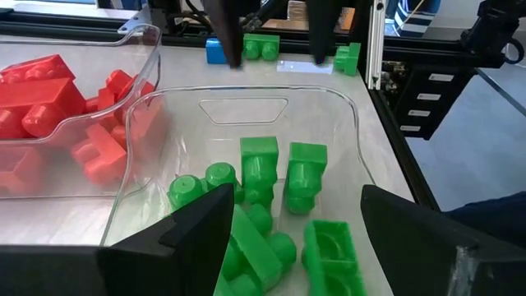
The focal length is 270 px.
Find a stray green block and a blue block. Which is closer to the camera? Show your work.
Stray green block: pixel (307, 157), depth ≈ 22.0 cm
Blue block: pixel (216, 57), depth ≈ 45.6 cm
Depths: 22.0 < 45.6
Answer: stray green block
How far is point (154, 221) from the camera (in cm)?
25.0
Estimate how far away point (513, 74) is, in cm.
213.4
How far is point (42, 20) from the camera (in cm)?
52.4
